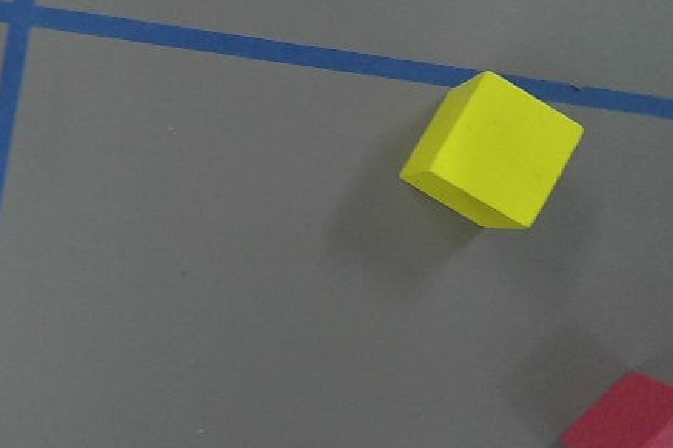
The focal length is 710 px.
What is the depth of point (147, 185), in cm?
33.1
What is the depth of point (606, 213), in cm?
35.0
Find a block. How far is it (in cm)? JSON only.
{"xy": [490, 157], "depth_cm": 29.4}
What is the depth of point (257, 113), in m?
0.34
